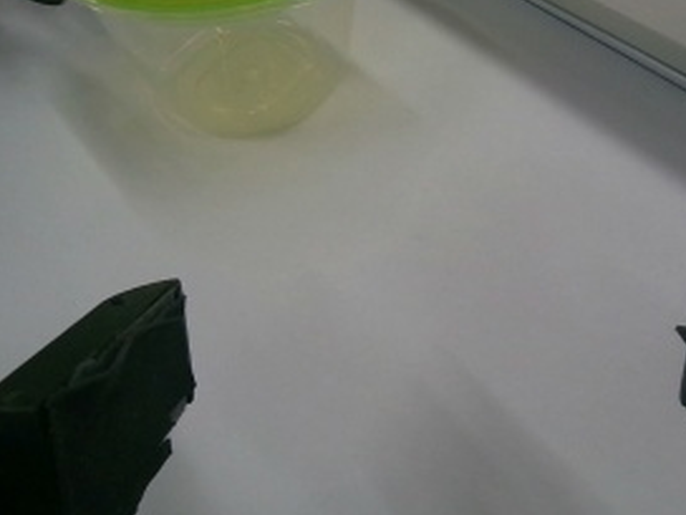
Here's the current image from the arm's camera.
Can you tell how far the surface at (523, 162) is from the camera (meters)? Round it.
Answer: 0.19
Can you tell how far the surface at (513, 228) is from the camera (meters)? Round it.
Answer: 0.18
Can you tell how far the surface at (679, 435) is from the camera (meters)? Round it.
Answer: 0.13
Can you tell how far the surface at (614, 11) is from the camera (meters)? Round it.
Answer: 0.21
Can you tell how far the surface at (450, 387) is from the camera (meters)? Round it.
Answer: 0.15
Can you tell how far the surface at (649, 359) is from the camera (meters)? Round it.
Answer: 0.15
